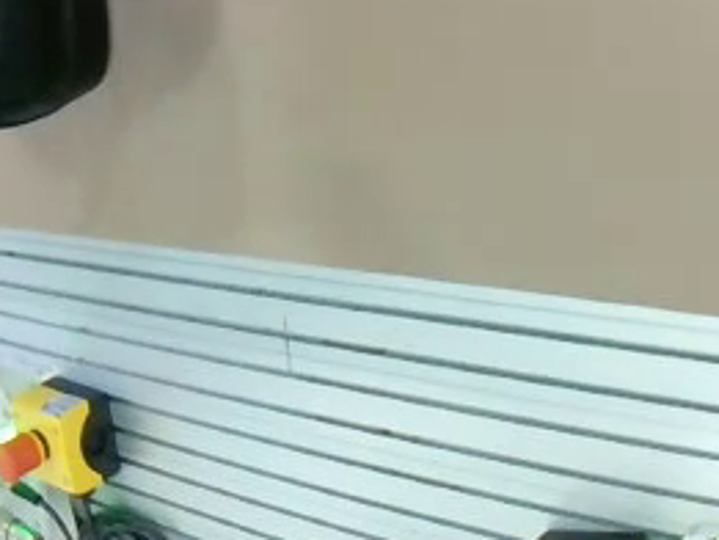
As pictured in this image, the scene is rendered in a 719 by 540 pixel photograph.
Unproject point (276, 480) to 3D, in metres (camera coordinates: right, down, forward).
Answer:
(-0.064, 0.161, 0.757)

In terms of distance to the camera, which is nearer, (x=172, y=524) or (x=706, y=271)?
(x=706, y=271)

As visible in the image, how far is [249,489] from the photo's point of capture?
2.558ft

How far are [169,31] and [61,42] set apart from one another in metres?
0.08

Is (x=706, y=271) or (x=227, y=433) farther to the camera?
(x=227, y=433)

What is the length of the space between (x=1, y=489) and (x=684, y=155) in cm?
74.7

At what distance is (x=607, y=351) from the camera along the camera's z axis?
55.6cm

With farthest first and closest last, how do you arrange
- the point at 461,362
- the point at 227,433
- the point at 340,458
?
the point at 227,433 → the point at 340,458 → the point at 461,362

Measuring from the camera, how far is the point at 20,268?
2.867 ft

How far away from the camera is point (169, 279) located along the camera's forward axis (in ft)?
2.48

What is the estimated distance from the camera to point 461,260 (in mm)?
431

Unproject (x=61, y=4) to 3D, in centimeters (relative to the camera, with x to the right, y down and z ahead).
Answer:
(-13.0, -11.5, 41.3)

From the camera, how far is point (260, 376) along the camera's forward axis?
0.73 meters

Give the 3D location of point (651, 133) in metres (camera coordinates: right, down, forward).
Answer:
(0.109, -0.052, 0.363)

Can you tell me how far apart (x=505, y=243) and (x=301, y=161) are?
0.11 meters

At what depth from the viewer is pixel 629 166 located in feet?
1.22

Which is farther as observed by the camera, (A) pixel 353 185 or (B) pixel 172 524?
(B) pixel 172 524

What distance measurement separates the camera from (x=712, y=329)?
0.52m

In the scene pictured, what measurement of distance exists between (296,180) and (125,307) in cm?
37.1

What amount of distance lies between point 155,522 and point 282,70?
1.782 ft

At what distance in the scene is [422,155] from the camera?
42.5 cm

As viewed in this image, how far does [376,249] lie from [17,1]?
193mm

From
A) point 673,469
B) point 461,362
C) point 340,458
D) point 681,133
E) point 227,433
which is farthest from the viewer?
point 227,433
